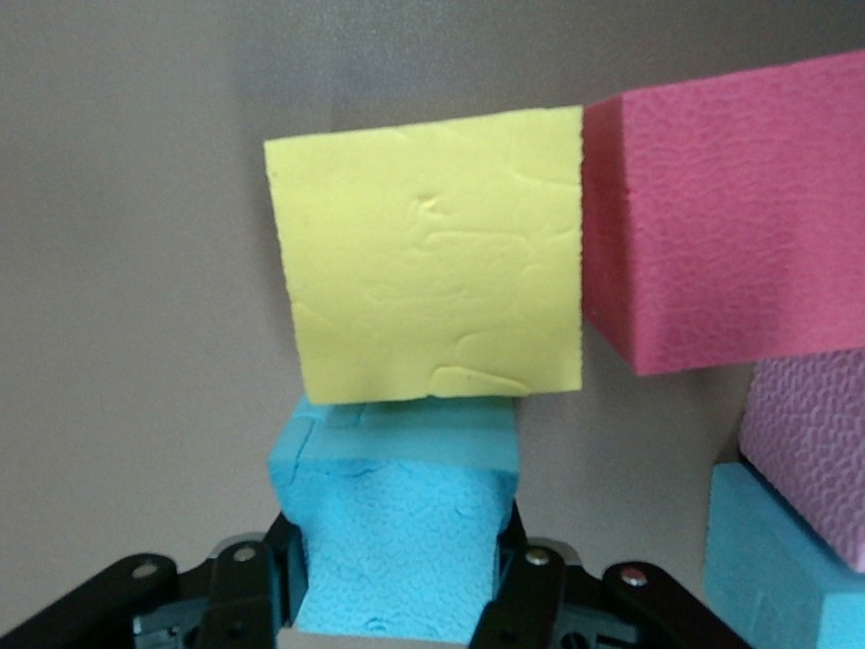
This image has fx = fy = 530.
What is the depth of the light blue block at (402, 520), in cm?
13.0
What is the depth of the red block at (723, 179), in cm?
10.7
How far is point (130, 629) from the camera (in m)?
0.098
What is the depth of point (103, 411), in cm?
19.1
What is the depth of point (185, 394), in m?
0.187
